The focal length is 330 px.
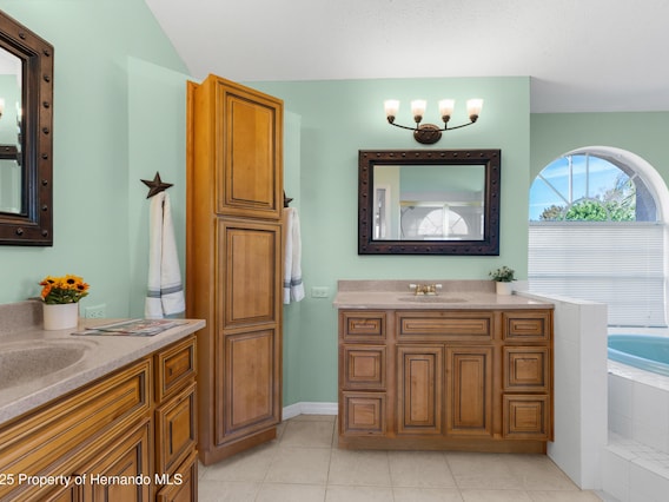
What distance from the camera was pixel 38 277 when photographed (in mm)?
1393

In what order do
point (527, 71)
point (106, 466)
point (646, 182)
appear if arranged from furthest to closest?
point (646, 182) → point (527, 71) → point (106, 466)

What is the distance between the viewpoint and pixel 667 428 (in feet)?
5.33

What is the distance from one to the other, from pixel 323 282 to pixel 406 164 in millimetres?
1158

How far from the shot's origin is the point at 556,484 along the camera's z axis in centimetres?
175

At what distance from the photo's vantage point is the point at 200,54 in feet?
7.99

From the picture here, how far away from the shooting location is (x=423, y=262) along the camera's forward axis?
2590 mm

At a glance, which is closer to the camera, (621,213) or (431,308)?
(431,308)

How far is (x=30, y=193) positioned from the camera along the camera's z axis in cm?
133

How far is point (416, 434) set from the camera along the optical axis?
6.61 ft

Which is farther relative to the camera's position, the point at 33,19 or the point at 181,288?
the point at 181,288

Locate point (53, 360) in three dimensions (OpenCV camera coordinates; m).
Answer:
(-0.88, 0.34, 1.07)

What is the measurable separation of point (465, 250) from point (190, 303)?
2.00 meters

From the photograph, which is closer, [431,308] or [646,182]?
[431,308]

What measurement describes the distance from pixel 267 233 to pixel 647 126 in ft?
12.0

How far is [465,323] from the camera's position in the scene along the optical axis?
6.56ft

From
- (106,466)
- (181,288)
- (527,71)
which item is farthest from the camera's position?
(527,71)

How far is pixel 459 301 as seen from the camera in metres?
2.20

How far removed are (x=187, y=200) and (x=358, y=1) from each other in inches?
61.9

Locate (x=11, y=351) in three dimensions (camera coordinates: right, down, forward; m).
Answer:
(-0.97, 0.30, 1.03)

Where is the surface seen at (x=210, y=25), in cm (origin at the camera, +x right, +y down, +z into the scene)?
(-80, -146, 216)

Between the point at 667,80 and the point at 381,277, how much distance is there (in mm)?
2748

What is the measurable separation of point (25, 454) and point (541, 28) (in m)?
2.99
